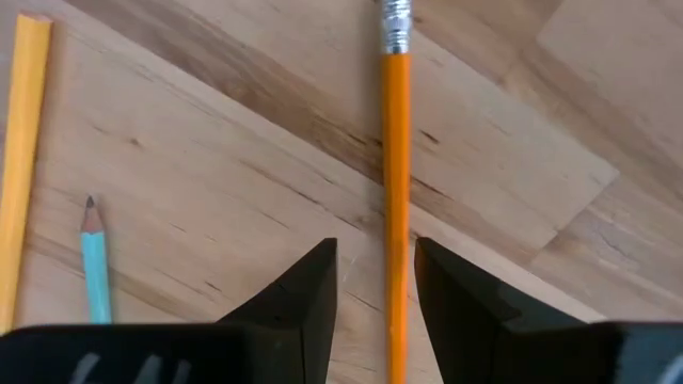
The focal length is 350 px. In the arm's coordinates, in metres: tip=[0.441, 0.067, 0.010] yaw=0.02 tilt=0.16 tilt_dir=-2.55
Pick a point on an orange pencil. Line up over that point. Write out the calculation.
Orange pencil: pixel (396, 181)
Going straight down, the gripper lands at: (382, 232)
Gap right in the image ≈ 0.003 m
Gap up in the image ≈ 0.019 m
Image right, in the arm's axes = (cos(yaw), sin(yaw)) = (cos(0.02), sin(0.02)) = (1.000, 0.020)
Image up, in the arm's axes = (-sin(yaw), cos(yaw)) = (-0.020, 1.000)
Move = gap right * image right + gap up * image up = 0.003 * (1.000, 0.020) + 0.019 * (-0.020, 1.000) = (0.003, 0.019) m
Target = tip + move = (0.441, 0.067) + (0.003, 0.019) = (0.444, 0.086) m
Length of the move = sqrt(0.003^2 + 0.019^2) = 0.019 m
Lined up already (within 0.02 m)? 0.019 < 0.02, so yes
